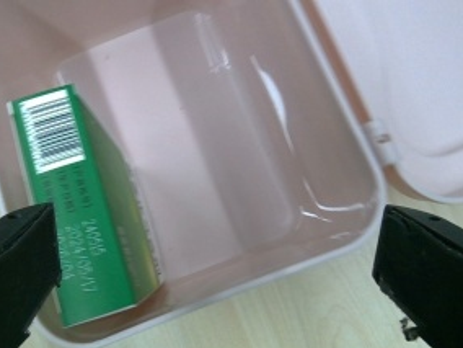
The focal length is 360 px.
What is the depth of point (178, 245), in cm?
27.2
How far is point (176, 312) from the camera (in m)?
0.143
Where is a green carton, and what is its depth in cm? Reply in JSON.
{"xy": [77, 169], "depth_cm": 13.7}
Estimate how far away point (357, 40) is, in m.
0.178
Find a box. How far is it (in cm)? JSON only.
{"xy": [256, 97], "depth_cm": 28.0}
